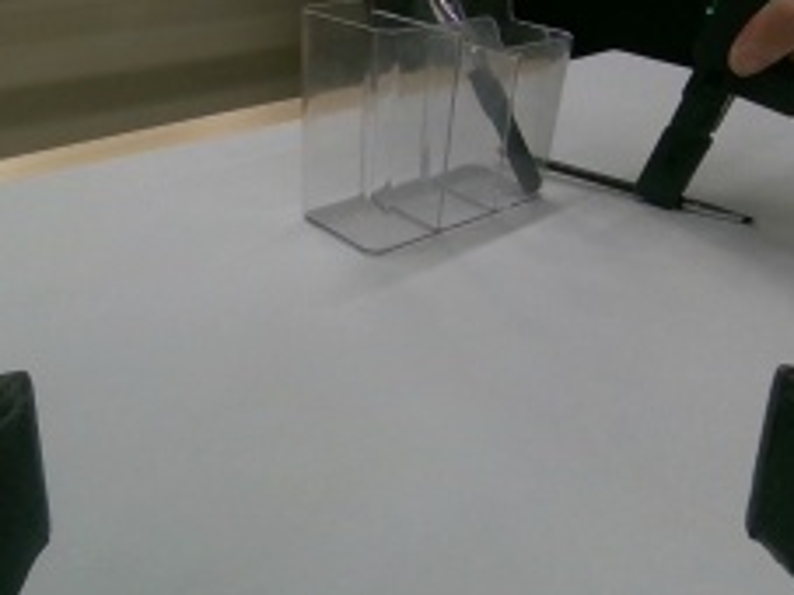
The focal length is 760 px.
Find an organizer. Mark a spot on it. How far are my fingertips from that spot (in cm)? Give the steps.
Where the fingertips would meet: pixel (391, 395), depth ≈ 11.2 cm
Organizer: pixel (428, 92), depth ≈ 32.3 cm
Ahead = object depth - fingertip depth = 32.3 - 11.2 = 21.1 cm
Right of the fingertips ≈ 3.6 cm
Down from the fingertips ≈ -11.7 cm
Distance = √(ahead² + right² + down²) = √(21.1² + 3.6² + (-11.7)²) = 24.4 cm
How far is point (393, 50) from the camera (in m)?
0.306
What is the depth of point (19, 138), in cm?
146.0
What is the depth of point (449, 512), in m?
0.223
